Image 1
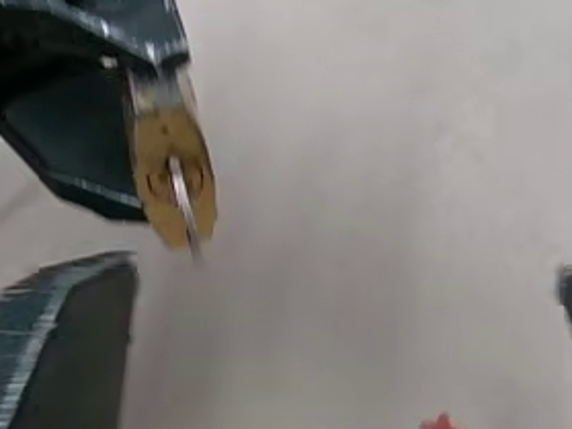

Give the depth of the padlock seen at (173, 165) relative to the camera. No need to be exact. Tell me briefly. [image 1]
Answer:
Looks like 12 cm.
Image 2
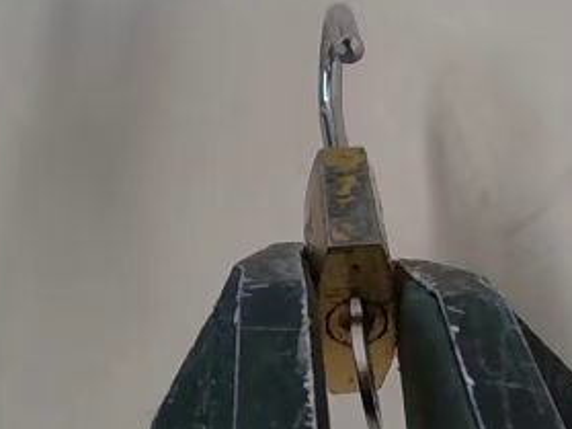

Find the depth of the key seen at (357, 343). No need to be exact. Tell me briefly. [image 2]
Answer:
About 10 cm.
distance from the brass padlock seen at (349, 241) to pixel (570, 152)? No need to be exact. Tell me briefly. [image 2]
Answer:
Close to 5 cm.
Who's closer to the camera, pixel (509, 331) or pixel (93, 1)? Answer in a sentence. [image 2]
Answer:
It looks like pixel (509, 331) is nearer.
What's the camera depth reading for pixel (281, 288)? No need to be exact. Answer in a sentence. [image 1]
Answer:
It's about 25 cm away.
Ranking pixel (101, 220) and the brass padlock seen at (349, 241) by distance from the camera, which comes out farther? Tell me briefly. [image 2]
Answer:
Pixel (101, 220), I'd say.
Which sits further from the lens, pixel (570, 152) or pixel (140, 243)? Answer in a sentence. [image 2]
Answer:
Pixel (140, 243), it's more distant.
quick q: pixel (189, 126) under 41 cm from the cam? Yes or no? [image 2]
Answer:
yes
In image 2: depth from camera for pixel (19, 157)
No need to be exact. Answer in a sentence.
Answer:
The camera is 22 cm from pixel (19, 157).
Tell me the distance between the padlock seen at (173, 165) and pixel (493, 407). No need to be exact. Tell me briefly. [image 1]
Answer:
Looks like 11 cm.
